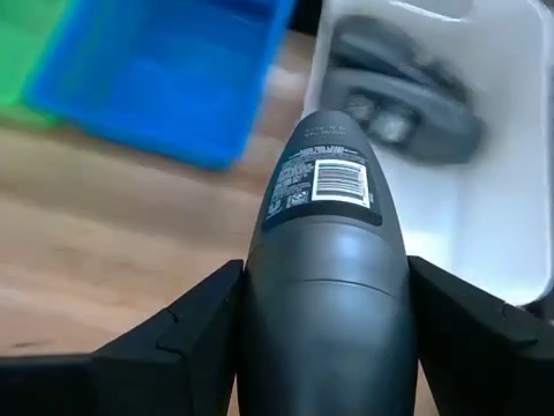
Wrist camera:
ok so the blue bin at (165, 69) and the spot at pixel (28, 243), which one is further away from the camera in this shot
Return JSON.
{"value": "blue bin at (165, 69)"}
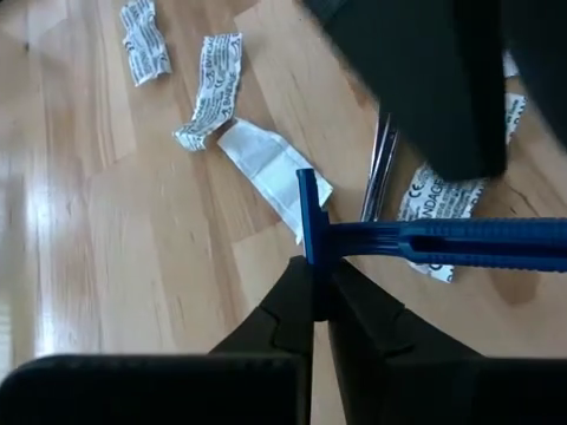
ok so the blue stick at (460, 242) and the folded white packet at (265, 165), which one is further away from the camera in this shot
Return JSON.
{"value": "folded white packet"}
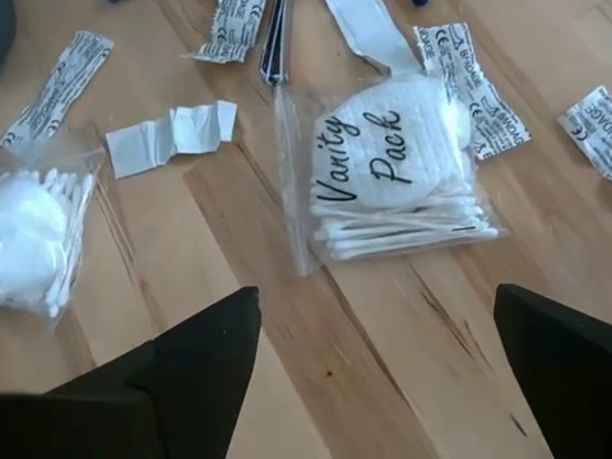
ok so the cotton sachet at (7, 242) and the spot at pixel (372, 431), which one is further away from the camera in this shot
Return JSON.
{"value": "cotton sachet at (7, 242)"}
